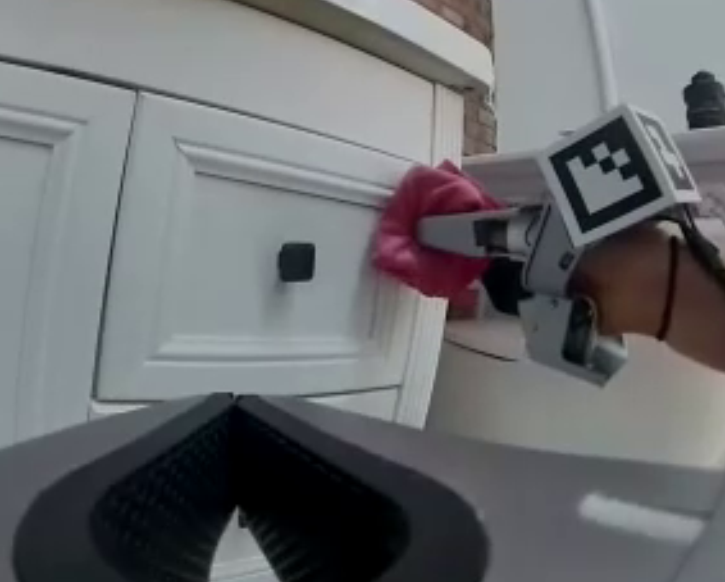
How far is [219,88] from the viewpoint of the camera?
0.244 m

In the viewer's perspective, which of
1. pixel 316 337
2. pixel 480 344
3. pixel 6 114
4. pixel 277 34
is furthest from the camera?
pixel 480 344

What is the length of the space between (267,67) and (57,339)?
259 mm

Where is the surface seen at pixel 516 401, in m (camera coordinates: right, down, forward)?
(0.272, 0.194, 0.717)

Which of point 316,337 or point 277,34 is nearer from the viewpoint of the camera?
point 277,34

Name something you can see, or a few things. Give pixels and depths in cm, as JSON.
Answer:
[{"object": "cloth", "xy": [400, 244], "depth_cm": 35.3}]

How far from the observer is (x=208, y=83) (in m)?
0.238

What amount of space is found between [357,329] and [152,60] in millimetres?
289

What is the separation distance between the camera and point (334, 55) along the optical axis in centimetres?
30.6

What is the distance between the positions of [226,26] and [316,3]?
0.075 metres

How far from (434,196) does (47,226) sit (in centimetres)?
30.1

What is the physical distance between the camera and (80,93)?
18.1 centimetres

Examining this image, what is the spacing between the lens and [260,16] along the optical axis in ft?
0.833

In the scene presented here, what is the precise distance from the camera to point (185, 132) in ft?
0.767

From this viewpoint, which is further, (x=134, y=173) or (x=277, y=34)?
(x=277, y=34)

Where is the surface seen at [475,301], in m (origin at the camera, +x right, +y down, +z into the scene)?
(0.323, 0.033, 1.176)

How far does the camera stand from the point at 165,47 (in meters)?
0.211

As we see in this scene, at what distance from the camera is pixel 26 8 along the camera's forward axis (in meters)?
0.142
